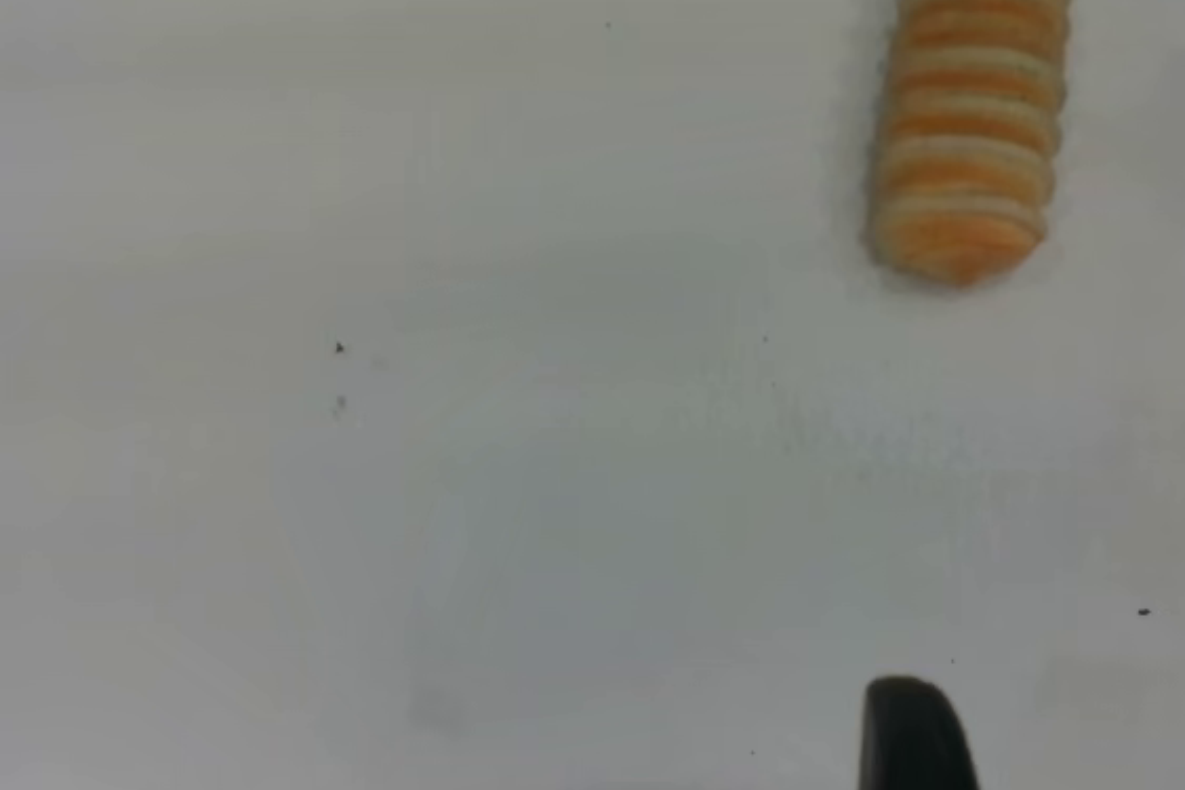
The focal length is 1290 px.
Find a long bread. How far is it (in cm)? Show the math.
Location: (967, 110)
Opposite edges: (881, 106), (1059, 128)
Apparent size = sqrt((1059 - 881)^2 + (128 - 106)^2) = 179 px
True size: about 6.3 cm
Distance = focal length * true size / apparent size = 1290 * 6.3 / 179 = 45.4 cm
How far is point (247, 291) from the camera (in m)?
0.471
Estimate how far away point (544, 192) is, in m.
0.484
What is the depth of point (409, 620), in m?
0.442
